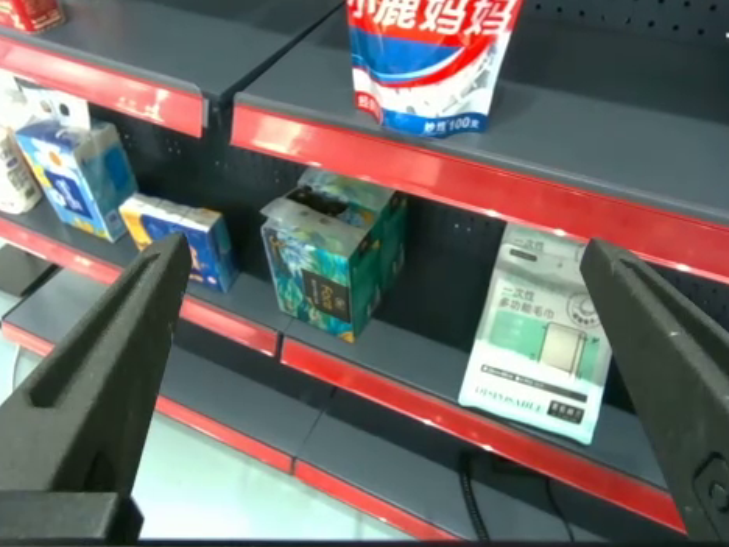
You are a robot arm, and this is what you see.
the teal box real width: 14.4 cm
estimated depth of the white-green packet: 66.5 cm
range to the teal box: 61.5 cm
